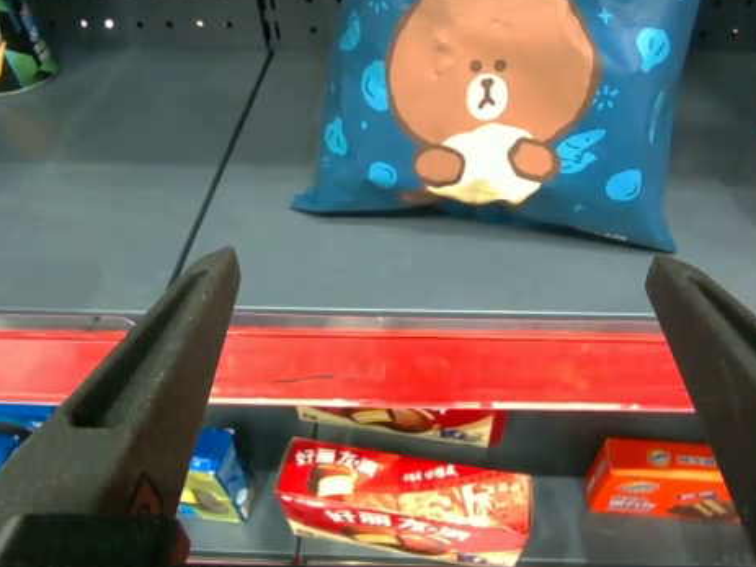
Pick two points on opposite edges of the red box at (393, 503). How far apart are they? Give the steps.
Physical size: about 25.3 cm
Opposite edges: (278, 485), (532, 525)
Apparent size = sqrt((532 - 278)^2 + (525 - 485)^2) = 257 px
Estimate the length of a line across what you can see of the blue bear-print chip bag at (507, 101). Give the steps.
Physical size: about 16.1 cm
Opposite edges: (330, 83), (672, 119)
Apparent size = sqrt((672 - 330)^2 + (119 - 83)^2) = 344 px
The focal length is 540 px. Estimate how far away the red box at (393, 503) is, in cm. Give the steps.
Distance from the camera = focal length * physical size / apparent size = 540 * 25.3 / 257 = 53.2 cm
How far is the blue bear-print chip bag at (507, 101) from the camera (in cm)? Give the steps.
Distance from the camera = focal length * physical size / apparent size = 540 * 16.1 / 344 = 25.3 cm
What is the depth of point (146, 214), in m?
0.319
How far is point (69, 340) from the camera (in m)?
0.268
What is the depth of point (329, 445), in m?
0.560
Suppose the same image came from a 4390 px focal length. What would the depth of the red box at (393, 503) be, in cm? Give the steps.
Distance from the camera = focal length * physical size / apparent size = 4390 * 25.3 / 257 = 432.2 cm
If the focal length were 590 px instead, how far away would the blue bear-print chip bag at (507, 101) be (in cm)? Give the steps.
Distance from the camera = focal length * physical size / apparent size = 590 * 16.1 / 344 = 27.6 cm
